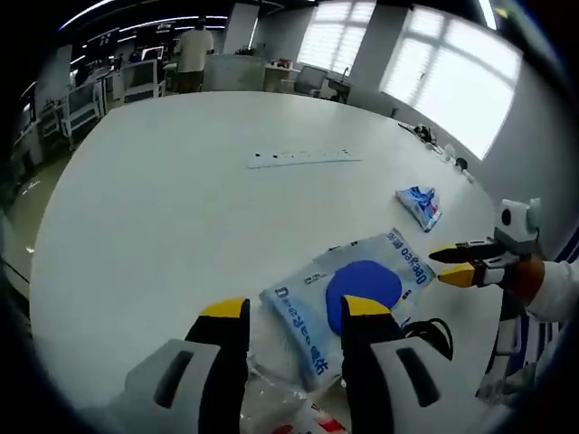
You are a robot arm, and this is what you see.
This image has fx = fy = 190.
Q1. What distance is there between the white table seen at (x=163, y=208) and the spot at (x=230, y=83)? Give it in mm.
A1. 1361 millimetres

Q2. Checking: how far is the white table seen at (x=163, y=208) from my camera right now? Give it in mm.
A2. 206 millimetres

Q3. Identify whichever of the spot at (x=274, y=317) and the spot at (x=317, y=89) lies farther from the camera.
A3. the spot at (x=317, y=89)

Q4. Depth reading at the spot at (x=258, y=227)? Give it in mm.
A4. 228 millimetres

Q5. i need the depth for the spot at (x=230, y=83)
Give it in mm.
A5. 1111 millimetres

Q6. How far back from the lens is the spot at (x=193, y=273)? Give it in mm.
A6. 166 millimetres

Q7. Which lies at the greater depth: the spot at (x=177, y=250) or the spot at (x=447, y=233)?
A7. the spot at (x=447, y=233)

